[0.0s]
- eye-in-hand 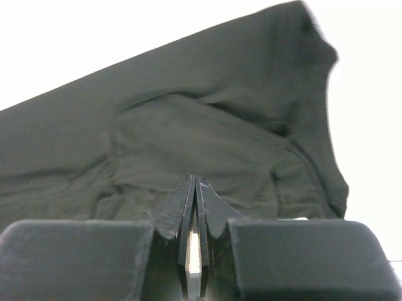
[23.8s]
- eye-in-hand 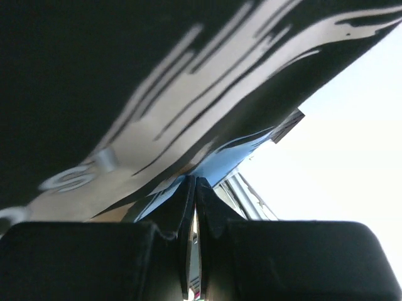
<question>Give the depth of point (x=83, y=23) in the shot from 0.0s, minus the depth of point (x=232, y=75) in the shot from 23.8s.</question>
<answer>13.4 centimeters</answer>
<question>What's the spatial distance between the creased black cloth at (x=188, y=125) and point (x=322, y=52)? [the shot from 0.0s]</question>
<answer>12.8 centimeters</answer>
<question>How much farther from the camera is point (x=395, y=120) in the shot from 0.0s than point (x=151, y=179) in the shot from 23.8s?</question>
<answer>10.5 centimeters</answer>
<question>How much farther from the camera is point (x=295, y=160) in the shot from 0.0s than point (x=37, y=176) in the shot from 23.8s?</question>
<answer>17.4 centimeters</answer>
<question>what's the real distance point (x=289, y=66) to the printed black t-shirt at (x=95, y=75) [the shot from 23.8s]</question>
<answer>6.5 centimeters</answer>
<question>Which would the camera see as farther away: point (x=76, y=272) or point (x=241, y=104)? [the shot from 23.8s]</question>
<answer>point (x=241, y=104)</answer>
